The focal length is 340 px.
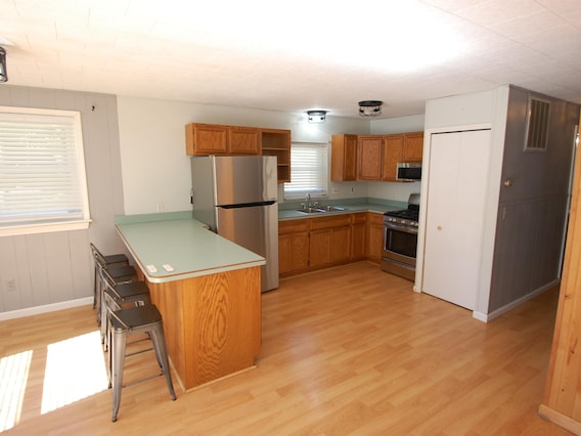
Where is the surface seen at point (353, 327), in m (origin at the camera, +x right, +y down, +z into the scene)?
(0.64, 1.11, 3.43)

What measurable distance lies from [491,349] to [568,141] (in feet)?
9.29

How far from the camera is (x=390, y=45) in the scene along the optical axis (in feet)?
7.01

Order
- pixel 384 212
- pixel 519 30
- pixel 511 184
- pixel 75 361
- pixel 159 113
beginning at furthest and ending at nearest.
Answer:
1. pixel 384 212
2. pixel 159 113
3. pixel 511 184
4. pixel 75 361
5. pixel 519 30

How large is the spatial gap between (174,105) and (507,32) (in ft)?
11.5

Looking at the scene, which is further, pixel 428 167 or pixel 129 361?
pixel 428 167

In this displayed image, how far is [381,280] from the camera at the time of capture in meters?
4.72

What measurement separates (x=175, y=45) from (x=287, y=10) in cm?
90

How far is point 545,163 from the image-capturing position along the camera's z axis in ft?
12.5

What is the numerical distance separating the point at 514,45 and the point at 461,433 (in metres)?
2.44

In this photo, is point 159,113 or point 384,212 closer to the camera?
point 159,113

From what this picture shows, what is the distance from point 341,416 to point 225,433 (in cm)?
74

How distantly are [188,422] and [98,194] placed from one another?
2768mm

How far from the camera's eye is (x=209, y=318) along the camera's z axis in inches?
97.9

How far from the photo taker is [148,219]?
4.16 metres

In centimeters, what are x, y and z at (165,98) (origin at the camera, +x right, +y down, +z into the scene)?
(-148, -141, 402)

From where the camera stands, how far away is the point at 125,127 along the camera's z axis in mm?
3908

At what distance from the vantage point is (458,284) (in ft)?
12.7

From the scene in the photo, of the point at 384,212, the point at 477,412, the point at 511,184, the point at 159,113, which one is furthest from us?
the point at 384,212

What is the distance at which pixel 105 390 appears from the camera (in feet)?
8.18

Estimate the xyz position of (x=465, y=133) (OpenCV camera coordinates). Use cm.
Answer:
(188, -90, 360)

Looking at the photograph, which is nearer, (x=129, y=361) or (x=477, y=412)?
(x=477, y=412)

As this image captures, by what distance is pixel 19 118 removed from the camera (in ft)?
11.2
